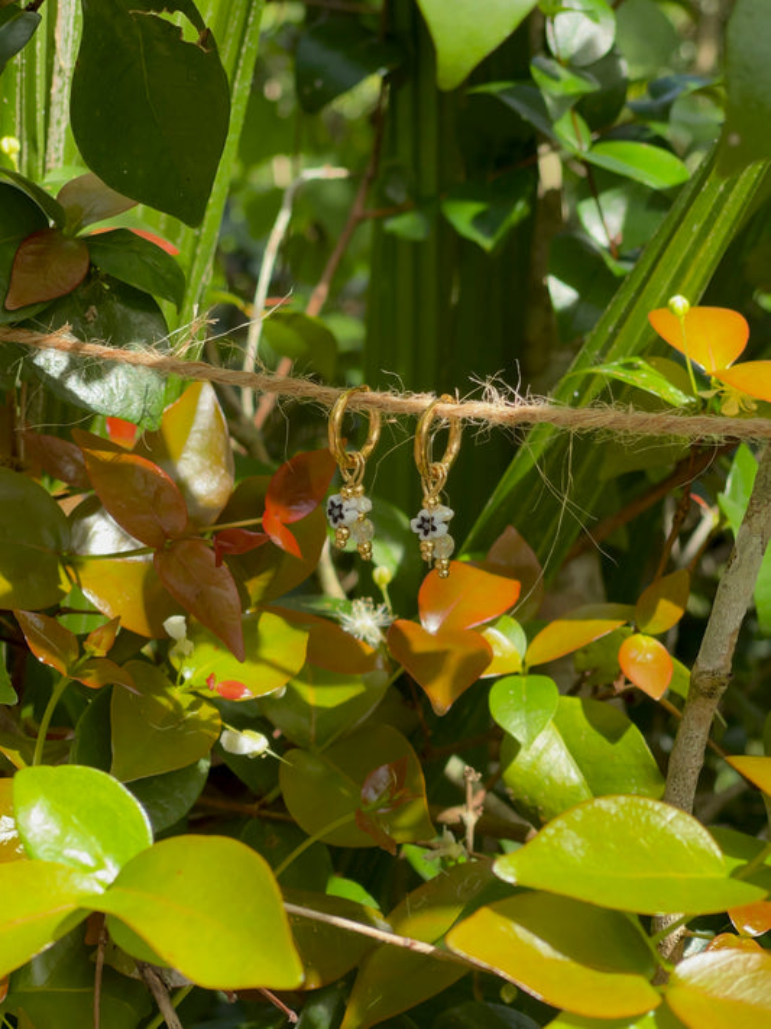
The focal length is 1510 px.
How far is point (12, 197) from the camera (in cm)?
31.0
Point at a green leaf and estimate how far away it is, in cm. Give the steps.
Position in the image: (628, 860)
Endpoints: (498, 860), (764, 892)
Apparent size = √((764 − 498)² + (892 − 860)²) = 268 px
Physical size ≈ 4.7 cm
Distance from the camera = focal length × physical size ÷ apparent size = 1510 × 4.7 ÷ 268 = 26.5 cm
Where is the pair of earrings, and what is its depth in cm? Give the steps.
Position in the image: (428, 471)
Endpoints: (346, 391), (441, 578)
Apparent size = √((441 − 346)² + (578 − 391)²) = 210 px
Physical size ≈ 4.2 cm
Distance from the camera = focal length × physical size ÷ apparent size = 1510 × 4.2 ÷ 210 = 30.2 cm
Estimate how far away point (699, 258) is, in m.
0.345
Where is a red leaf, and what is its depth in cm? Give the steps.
Position in the image: (203, 589)
Endpoints: (171, 543), (243, 657)
Apparent size = √((243 − 171)² + (657 − 543)²) = 135 px
Physical size ≈ 2.7 cm
Distance from the camera = focal length × physical size ÷ apparent size = 1510 × 2.7 ÷ 135 = 30.2 cm
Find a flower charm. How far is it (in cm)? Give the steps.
Position in the image: (434, 536)
Endpoints: (428, 501), (441, 578)
Apparent size = √((441 − 428)² + (578 − 501)²) = 78 px
Physical size ≈ 1.5 cm
Distance from the camera = focal length × physical size ÷ apparent size = 1510 × 1.5 ÷ 78 = 29.0 cm
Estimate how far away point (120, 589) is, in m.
0.319
